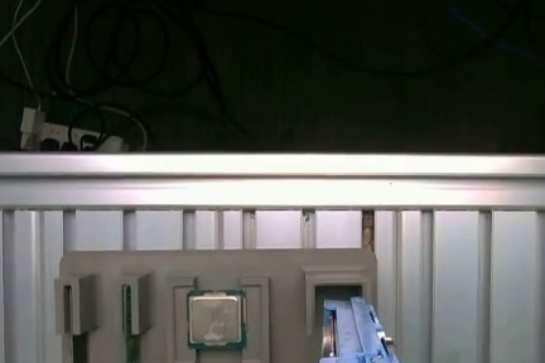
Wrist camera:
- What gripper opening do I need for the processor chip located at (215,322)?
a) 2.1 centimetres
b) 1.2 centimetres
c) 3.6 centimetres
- c
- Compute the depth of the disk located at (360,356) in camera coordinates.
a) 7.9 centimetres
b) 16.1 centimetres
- b
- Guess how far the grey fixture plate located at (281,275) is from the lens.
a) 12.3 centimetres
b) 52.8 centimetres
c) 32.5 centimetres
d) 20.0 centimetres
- c
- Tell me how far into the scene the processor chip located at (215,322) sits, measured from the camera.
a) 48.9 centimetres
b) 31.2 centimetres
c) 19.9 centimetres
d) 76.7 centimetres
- b
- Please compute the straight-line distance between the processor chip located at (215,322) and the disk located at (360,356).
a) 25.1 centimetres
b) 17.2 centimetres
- b
